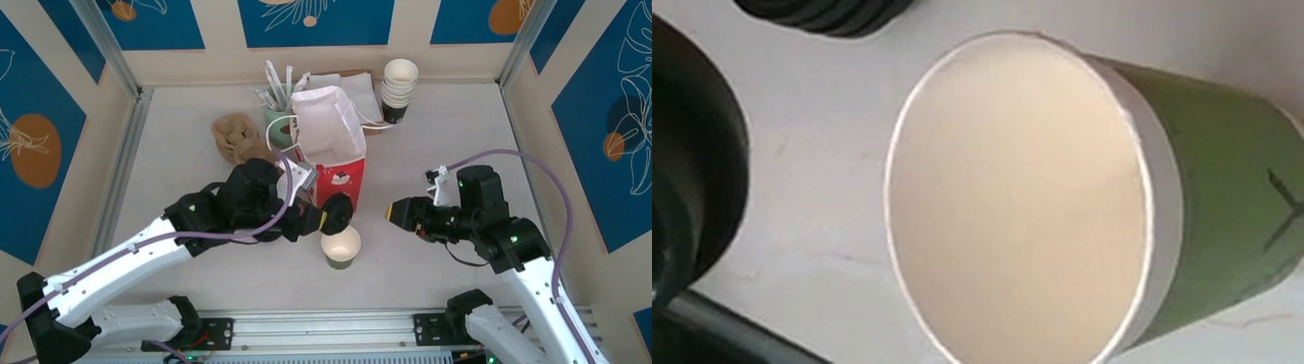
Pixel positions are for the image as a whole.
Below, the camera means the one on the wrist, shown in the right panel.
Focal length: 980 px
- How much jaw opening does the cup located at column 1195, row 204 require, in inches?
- 3.1 inches wide.
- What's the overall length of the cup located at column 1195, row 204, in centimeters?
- 11.3 centimeters end to end.
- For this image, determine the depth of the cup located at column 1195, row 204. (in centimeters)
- Roughly 22.2 centimeters from the viewpoint.
